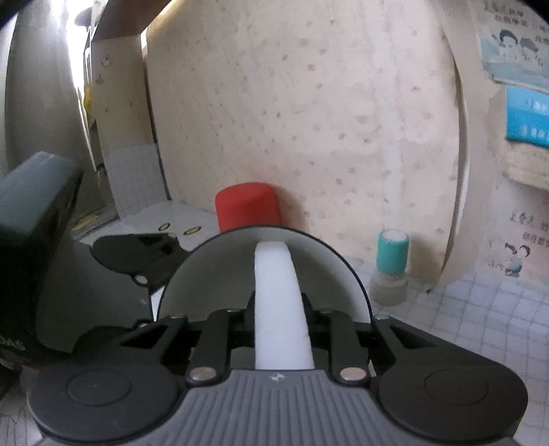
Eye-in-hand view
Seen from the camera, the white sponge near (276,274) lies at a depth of 10.1 centimeters.
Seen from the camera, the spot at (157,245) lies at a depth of 16.9 centimeters.
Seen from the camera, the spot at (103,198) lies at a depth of 66.5 centimeters.
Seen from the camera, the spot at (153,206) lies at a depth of 56.4 centimeters.
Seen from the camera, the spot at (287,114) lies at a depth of 25.3 centimeters.
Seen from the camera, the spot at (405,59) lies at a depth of 14.1 centimeters.
